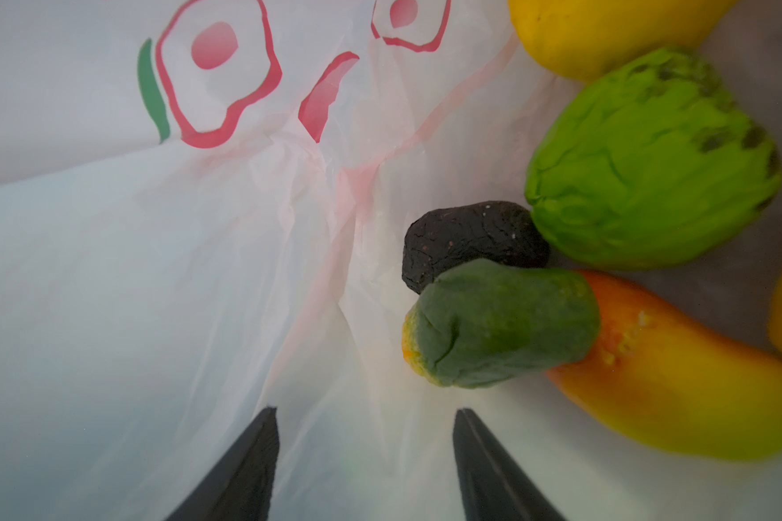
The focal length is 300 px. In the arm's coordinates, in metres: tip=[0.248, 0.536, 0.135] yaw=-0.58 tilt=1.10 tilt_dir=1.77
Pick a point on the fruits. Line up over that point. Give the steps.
Fruits: at (653, 160)
Spot straight below the gripper: (541, 387)
Gap right in the image ≈ 0.068 m
Gap up in the image ≈ 0.075 m
Image right, in the arm's axes = (cos(yaw), sin(yaw)) = (cos(-0.58), sin(-0.58)) = (0.836, -0.548)
Image up, in the arm's axes = (-sin(yaw), cos(yaw)) = (0.548, 0.836)
Move = gap right * image right + gap up * image up = 0.068 * (0.836, -0.548) + 0.075 * (0.548, 0.836) = (0.098, 0.025) m
Goal = tip + move = (0.248, 0.536) + (0.098, 0.025) = (0.346, 0.561) m
Length of the move = sqrt(0.098^2 + 0.025^2) = 0.101 m
Already lined up (within 0.02 m)? 0.101 >= 0.02, so no
